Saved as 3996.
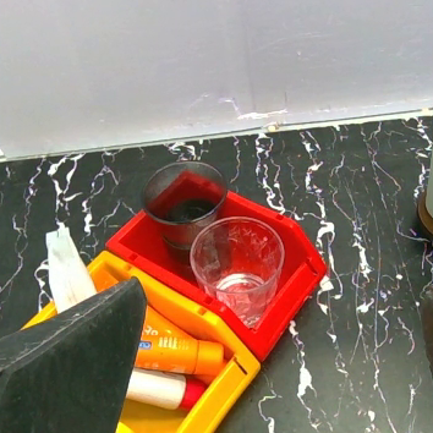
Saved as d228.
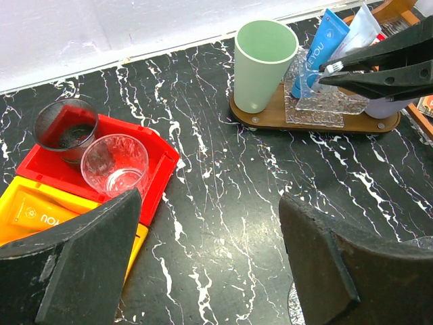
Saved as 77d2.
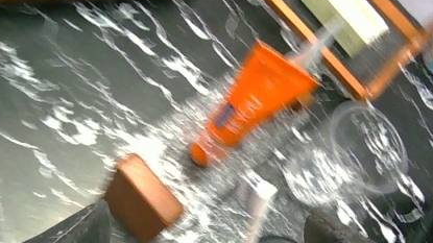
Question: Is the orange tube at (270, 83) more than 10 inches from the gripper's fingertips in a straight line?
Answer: no

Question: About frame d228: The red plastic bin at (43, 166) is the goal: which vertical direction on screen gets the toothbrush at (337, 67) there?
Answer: down

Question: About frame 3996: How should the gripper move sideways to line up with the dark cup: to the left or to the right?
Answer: left

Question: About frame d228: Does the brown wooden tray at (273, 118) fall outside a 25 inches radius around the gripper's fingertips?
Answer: no

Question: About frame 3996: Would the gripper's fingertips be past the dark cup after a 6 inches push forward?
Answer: no

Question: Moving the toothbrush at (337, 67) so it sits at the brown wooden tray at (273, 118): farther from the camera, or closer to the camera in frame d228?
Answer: farther

